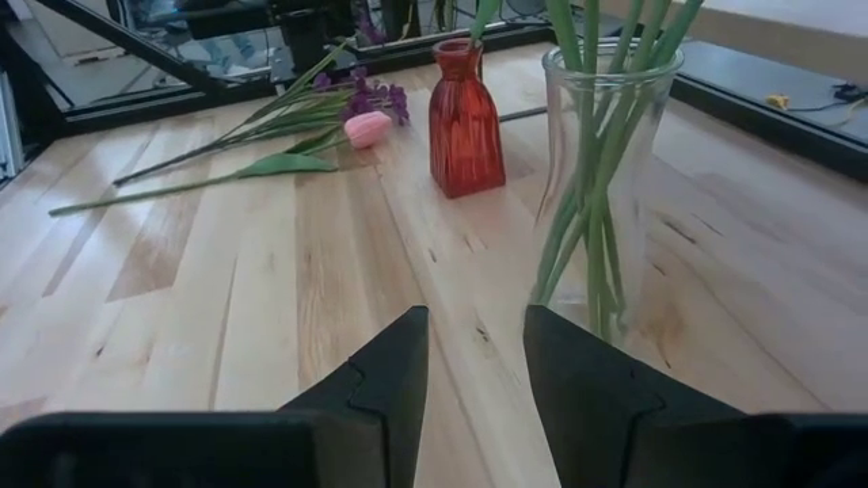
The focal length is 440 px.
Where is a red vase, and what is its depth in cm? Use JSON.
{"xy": [468, 174], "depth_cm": 35.1}
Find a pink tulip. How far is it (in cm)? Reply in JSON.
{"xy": [366, 128], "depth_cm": 44.4}
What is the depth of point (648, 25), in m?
0.138
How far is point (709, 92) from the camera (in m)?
0.431
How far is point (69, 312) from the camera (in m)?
0.298
